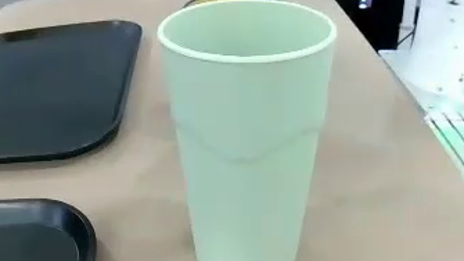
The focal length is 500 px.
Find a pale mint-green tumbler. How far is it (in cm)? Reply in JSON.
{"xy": [245, 60], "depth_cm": 20.7}
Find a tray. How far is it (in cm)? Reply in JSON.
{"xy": [31, 95], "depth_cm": 54.8}
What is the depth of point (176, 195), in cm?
39.4
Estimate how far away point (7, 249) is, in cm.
35.0
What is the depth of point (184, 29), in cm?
26.2
